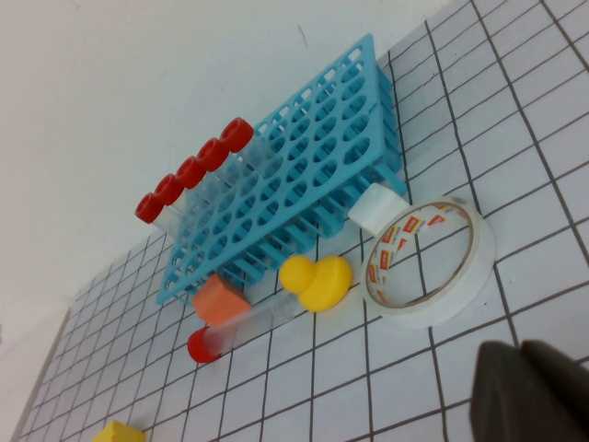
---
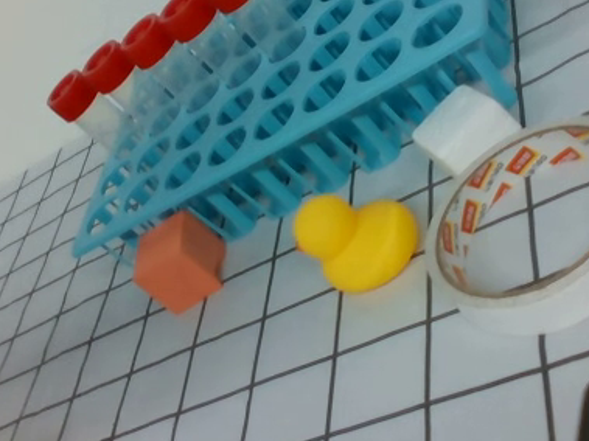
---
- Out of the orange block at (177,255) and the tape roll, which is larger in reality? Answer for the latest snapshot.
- the tape roll
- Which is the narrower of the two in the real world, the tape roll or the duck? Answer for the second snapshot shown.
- the duck
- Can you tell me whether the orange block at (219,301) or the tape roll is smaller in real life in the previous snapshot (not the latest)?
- the orange block
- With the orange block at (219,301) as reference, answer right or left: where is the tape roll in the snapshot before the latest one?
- right
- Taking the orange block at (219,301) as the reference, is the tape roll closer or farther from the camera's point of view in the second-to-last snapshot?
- closer
